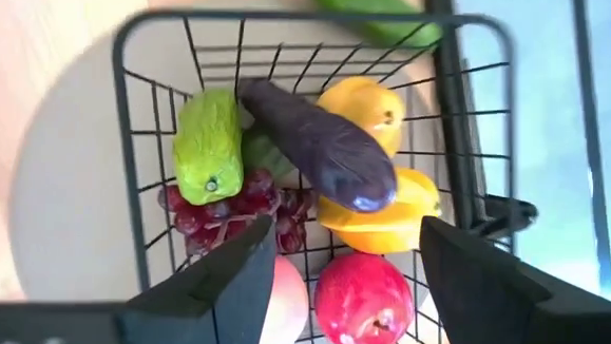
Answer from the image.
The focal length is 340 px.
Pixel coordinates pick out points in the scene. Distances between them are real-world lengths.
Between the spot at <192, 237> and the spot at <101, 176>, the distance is 11.3 centimeters.
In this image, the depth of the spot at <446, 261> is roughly 8.3 centimeters.
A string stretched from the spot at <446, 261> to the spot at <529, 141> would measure 149.9 centimeters.
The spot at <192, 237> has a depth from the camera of 21.4 centimeters.
